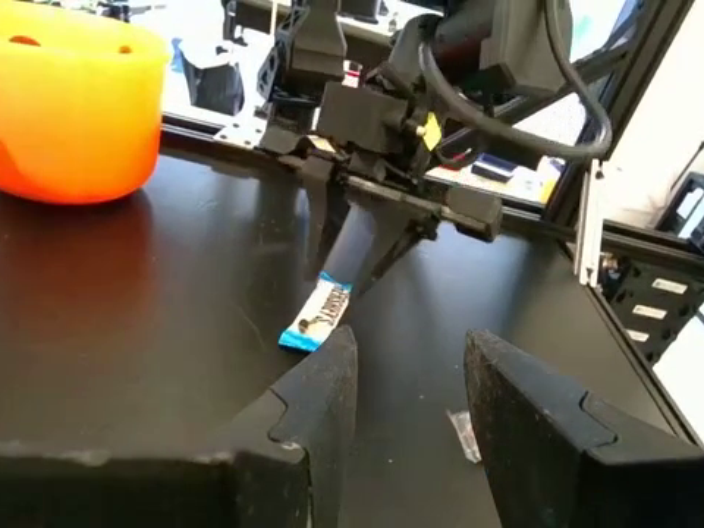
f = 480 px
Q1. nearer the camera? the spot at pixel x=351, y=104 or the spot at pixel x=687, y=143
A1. the spot at pixel x=351, y=104

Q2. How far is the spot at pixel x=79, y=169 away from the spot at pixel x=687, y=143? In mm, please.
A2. roughly 3381 mm

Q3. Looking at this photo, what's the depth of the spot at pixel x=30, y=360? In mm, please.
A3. roughly 268 mm

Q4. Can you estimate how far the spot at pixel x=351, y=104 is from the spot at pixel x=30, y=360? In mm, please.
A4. roughly 236 mm

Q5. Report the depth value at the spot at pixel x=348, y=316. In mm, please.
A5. roughly 372 mm

